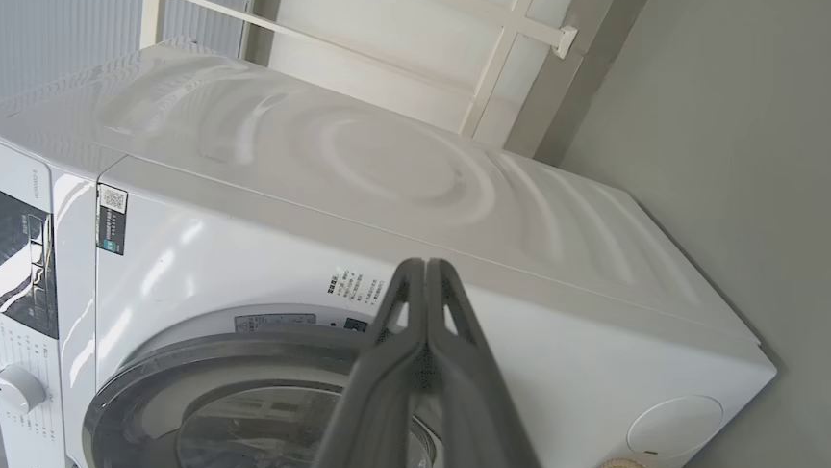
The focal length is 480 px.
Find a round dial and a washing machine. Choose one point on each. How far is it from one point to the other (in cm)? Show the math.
Round dial: pixel (15, 389), depth ~ 48.0 cm
Washing machine: pixel (204, 201), depth ~ 39.7 cm
Gap in the image plane ~ 30.8 cm
Depth gap = 48.0 - 39.7 = 8.3 cm
Total distance = sqrt(gap in the image plane**2 + depth gap**2) = sqrt(30.8**2 + 8.3**2) = 31.9 cm
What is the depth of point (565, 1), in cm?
119.6
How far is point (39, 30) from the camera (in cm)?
133.2
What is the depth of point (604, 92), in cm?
106.1
